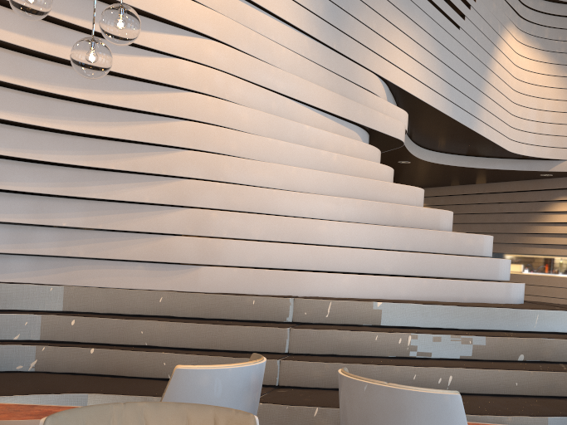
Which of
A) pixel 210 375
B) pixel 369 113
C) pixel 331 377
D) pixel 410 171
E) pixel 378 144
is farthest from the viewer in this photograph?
pixel 410 171

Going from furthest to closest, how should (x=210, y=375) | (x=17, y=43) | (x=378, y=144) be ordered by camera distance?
(x=378, y=144) > (x=17, y=43) > (x=210, y=375)

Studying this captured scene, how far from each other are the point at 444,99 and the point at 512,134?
290 cm

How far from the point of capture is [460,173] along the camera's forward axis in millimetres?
12205

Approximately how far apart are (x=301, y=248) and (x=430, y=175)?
327 inches

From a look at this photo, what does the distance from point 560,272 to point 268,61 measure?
9.15 m

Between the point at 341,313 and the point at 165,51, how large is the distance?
6.49 ft

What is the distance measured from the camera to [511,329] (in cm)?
510

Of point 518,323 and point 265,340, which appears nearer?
point 265,340

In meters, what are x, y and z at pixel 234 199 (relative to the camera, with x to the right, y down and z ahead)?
(-0.32, -0.08, 4.78)

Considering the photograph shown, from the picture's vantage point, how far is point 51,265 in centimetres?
448

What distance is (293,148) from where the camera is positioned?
17.3 ft

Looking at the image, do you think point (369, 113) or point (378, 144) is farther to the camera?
point (378, 144)

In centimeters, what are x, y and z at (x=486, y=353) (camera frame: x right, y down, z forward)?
(135, 94, 481)

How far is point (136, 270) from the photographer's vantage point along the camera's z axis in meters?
4.57

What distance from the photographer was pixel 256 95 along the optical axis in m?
5.14

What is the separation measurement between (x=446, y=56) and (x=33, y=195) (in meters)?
5.44

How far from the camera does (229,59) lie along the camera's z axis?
4.88 m

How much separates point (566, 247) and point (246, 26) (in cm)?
883

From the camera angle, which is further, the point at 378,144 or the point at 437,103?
the point at 437,103

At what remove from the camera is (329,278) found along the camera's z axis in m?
4.91

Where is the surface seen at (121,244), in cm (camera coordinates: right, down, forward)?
(-100, 20, 453)

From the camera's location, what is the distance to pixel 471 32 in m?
9.04
